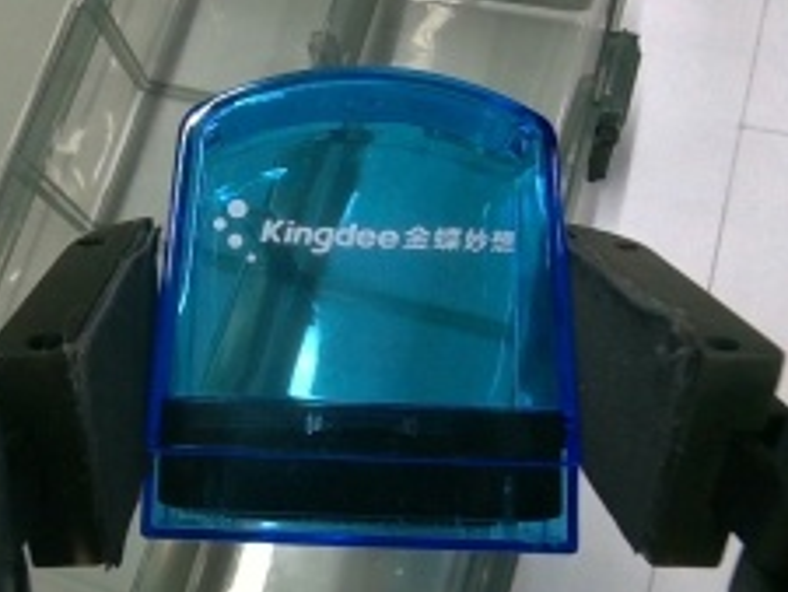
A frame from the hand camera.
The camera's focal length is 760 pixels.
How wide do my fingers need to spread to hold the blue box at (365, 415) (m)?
0.051 meters
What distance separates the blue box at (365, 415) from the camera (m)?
0.090 meters
